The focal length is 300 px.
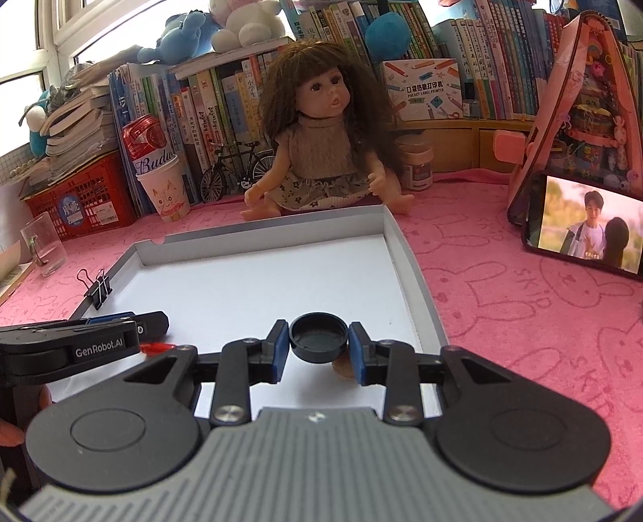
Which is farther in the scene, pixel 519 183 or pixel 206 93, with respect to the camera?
pixel 206 93

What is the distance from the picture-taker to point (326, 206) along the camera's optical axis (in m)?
0.379

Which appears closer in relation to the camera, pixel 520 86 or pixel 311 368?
pixel 311 368

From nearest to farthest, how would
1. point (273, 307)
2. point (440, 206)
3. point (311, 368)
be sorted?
point (311, 368) → point (273, 307) → point (440, 206)

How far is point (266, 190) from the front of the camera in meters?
0.379

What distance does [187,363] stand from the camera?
77 mm

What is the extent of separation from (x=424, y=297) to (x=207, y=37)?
586mm

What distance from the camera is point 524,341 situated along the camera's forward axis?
0.540ft

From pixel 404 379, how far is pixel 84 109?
0.622 m

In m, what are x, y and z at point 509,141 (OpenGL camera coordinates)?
(0.219, 0.130, -0.273)

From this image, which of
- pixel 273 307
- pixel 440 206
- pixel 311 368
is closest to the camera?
pixel 311 368

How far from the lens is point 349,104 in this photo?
1.114 feet

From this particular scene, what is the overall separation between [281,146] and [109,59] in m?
0.420

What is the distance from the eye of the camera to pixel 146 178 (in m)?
0.408

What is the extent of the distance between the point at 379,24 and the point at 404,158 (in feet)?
0.717

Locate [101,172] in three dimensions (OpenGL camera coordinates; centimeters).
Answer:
(-41.7, 16.1, -45.1)

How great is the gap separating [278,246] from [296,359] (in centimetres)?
15.0

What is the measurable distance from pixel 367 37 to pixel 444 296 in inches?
15.36

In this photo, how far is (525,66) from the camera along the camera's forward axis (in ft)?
1.118

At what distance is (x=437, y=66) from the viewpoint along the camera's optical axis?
355 mm

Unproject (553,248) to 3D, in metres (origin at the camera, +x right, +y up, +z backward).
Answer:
(0.230, 0.007, -0.226)

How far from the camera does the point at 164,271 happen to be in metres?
0.314

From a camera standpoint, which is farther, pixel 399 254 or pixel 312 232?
pixel 312 232
